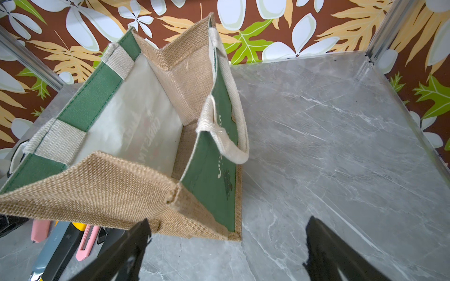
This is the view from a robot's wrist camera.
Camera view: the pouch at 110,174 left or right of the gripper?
Left
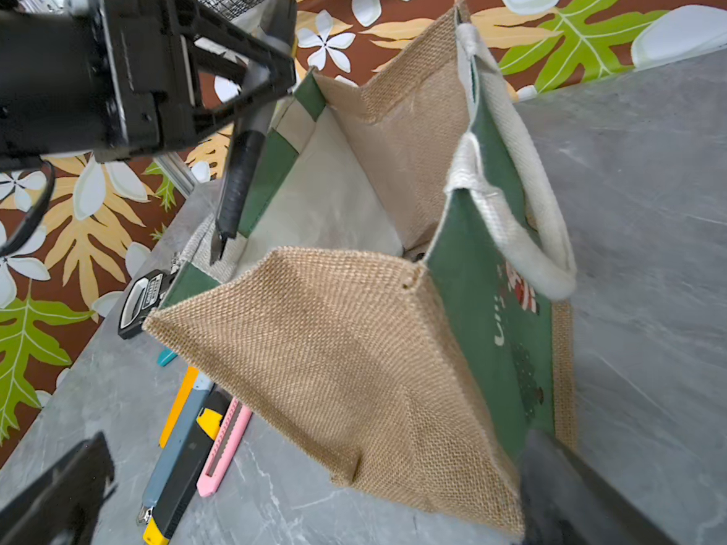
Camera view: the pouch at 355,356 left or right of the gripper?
Right
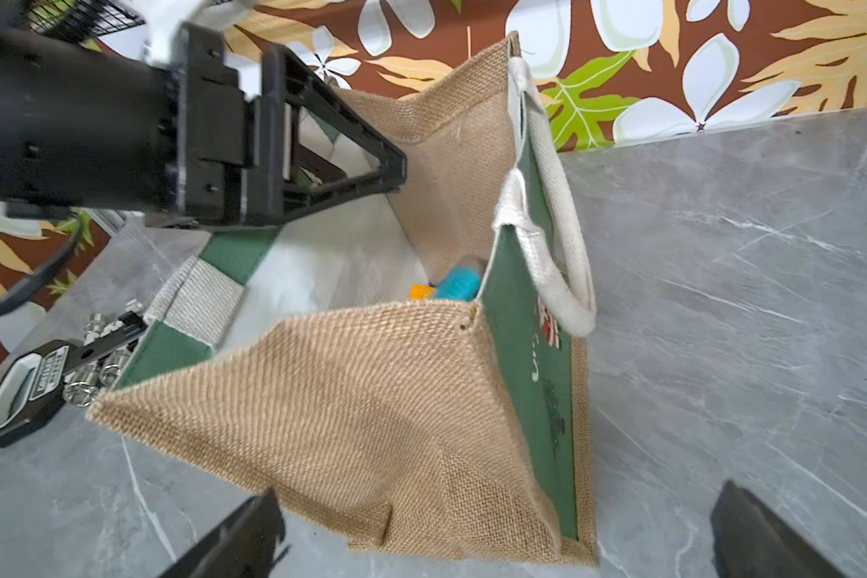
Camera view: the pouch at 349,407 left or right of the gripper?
Left
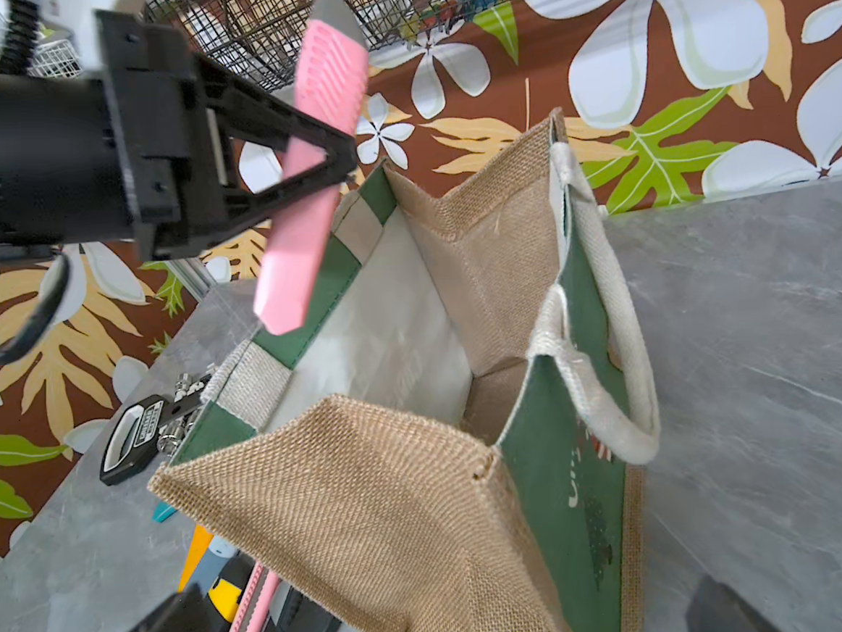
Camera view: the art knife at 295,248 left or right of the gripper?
Left
